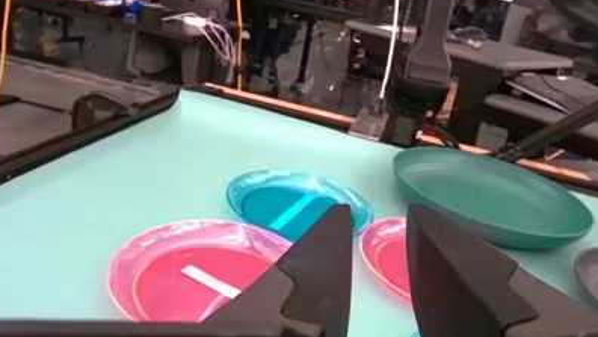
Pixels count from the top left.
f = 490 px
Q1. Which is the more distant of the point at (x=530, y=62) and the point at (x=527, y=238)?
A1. The point at (x=530, y=62)

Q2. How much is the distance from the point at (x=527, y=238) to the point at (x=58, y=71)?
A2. 146.9 in

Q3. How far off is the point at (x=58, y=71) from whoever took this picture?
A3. 140.7 in

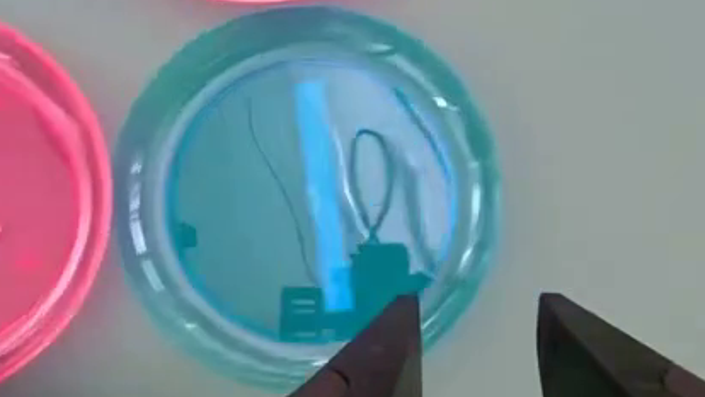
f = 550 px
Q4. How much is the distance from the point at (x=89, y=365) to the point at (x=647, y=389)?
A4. 9.1 in

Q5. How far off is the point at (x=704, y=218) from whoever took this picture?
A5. 9.2 in

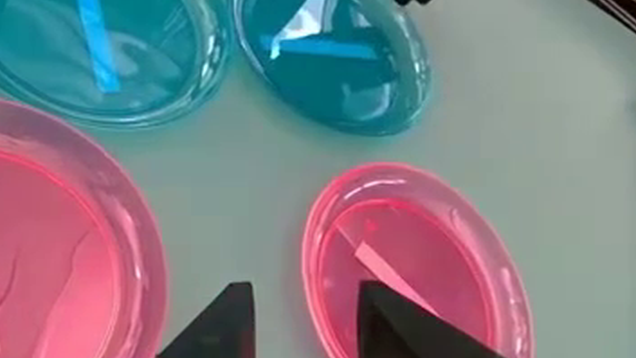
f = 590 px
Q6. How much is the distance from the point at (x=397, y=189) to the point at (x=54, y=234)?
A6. 8.0 in

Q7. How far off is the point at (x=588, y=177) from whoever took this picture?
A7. 19.8 in

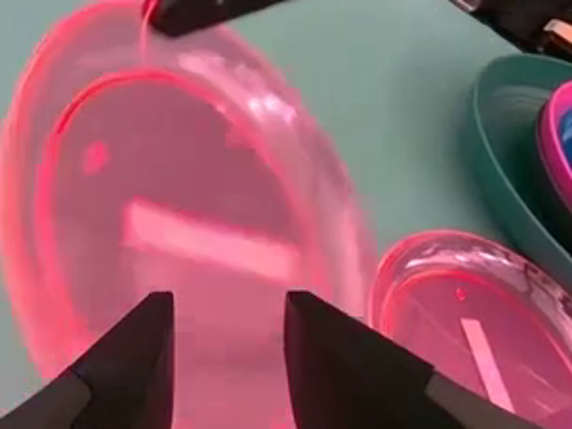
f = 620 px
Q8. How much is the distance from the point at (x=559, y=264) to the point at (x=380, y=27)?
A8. 8.4 in

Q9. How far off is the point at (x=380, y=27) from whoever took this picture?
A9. 18.8 in

